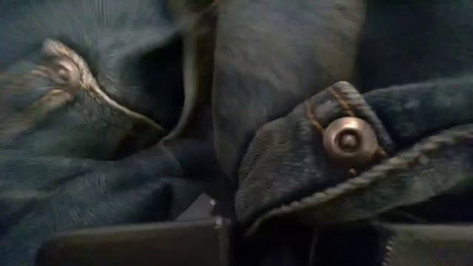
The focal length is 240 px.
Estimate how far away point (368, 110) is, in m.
0.06
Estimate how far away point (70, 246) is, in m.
0.04
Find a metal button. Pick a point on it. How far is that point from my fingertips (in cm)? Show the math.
Where the fingertips would meet: pixel (262, 175), depth ≈ 10.9 cm
Metal button: pixel (350, 140), depth ≈ 6.2 cm
Forward = object depth - fingertip depth = 6.2 - 10.9 = -4.7 cm
Right of the fingertips ≈ 1.8 cm
Down from the fingertips ≈ -1.7 cm
Straight-line distance = sqrt(forward^2 + right^2 + down^2) = sqrt((-4.7)^2 + 1.8^2 + (-1.7)^2) = 5.3 cm
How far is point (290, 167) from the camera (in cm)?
6.8
